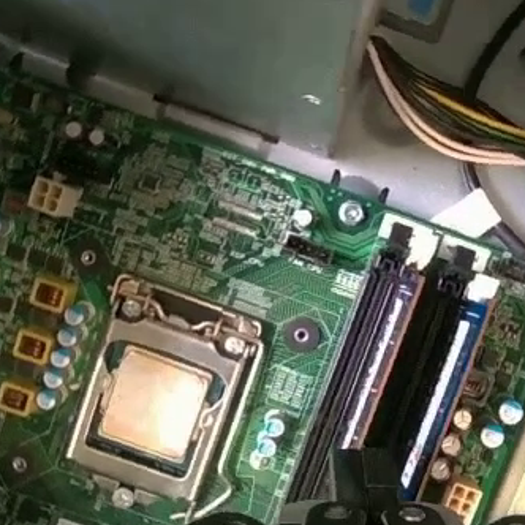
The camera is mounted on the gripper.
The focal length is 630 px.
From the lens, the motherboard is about 8.1 inches away.
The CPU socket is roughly 2.0 inches across.
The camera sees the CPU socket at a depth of 8.1 inches.
